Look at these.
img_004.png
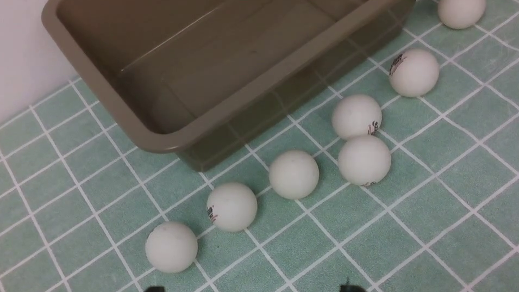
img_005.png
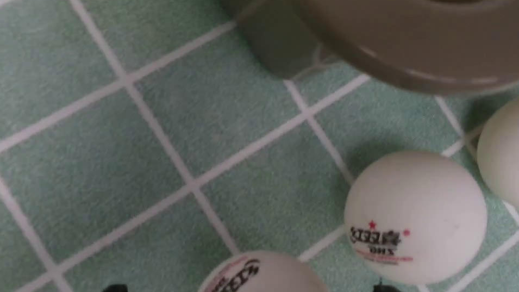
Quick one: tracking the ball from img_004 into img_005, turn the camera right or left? Right.
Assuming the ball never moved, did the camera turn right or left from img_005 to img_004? Right.
